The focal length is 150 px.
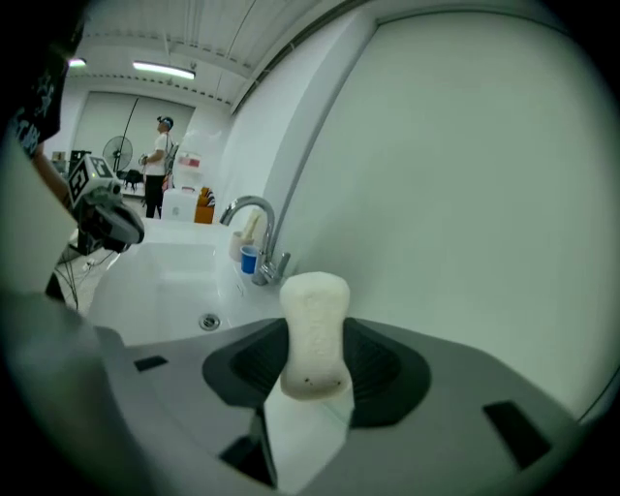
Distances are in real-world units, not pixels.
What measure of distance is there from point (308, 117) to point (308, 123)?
0.027m

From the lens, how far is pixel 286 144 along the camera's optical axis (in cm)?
54.1

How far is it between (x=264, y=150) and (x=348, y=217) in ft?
1.807

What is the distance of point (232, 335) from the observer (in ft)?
0.216

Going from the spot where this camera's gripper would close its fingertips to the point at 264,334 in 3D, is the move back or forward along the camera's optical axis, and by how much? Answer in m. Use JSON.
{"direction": "back", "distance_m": 0.033}

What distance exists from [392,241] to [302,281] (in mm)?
337

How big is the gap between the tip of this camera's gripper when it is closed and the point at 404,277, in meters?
0.329

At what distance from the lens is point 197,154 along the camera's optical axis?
81.6 centimetres

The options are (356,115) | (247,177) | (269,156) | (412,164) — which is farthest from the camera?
(247,177)

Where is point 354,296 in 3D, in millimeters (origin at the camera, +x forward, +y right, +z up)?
(425, 128, -156)

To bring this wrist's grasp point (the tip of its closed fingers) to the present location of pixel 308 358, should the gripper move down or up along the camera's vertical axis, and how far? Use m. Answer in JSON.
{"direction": "down", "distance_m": 0.026}

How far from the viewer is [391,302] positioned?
1.135 feet

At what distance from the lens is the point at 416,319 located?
29.8cm

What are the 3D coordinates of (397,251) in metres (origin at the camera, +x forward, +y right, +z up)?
(0.347, 0.221, -0.014)

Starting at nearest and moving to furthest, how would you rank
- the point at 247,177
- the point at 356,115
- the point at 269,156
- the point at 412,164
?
1. the point at 412,164
2. the point at 356,115
3. the point at 269,156
4. the point at 247,177

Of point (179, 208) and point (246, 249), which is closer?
point (246, 249)

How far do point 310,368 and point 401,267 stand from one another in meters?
0.340

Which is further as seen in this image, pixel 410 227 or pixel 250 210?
pixel 250 210

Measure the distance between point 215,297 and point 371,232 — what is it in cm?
57.9

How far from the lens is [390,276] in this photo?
1.163 ft

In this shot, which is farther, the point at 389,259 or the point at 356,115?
the point at 356,115

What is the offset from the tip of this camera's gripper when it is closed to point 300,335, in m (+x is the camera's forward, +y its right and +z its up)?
(-0.016, -0.001, -0.008)

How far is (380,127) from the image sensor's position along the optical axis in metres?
0.374

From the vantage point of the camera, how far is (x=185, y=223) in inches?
23.55

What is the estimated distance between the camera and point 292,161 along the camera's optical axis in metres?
0.590

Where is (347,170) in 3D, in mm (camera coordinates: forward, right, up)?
(463, 120, 262)
